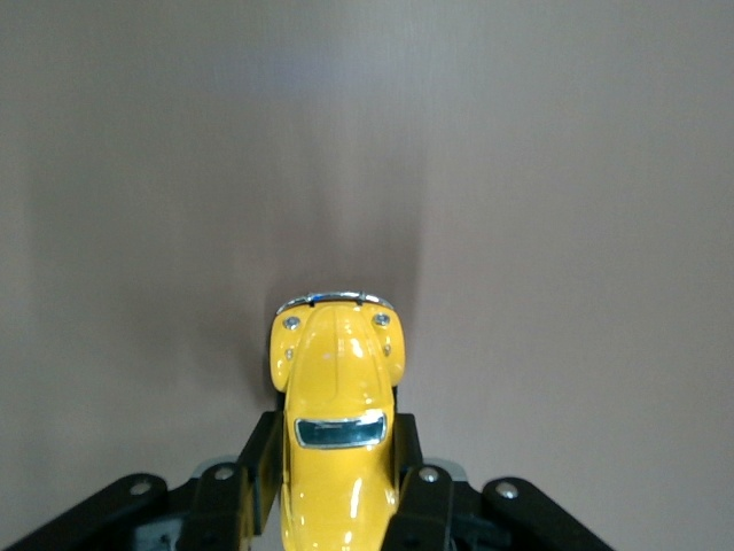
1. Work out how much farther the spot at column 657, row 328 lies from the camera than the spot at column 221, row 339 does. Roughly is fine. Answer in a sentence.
From the viewpoint, the spot at column 657, row 328 is farther than the spot at column 221, row 339 by approximately 3 cm.
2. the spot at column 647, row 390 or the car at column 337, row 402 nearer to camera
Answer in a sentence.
Between the spot at column 647, row 390 and the car at column 337, row 402, the one that comes first in depth is the car at column 337, row 402.
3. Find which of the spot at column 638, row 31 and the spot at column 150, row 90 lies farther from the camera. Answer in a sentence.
Of the spot at column 638, row 31 and the spot at column 150, row 90, the more remote from the camera is the spot at column 638, row 31.
